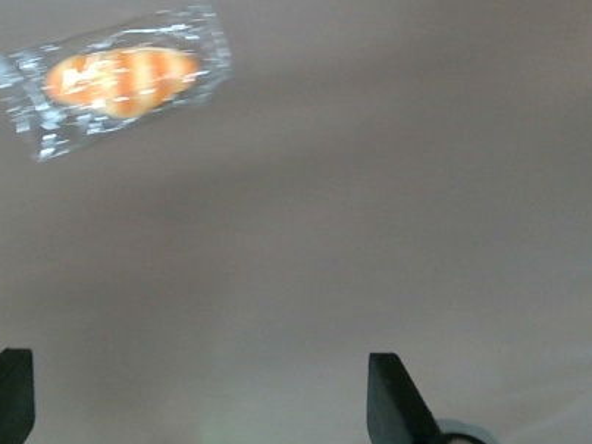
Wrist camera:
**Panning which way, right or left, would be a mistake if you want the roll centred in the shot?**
right

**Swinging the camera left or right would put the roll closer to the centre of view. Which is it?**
left

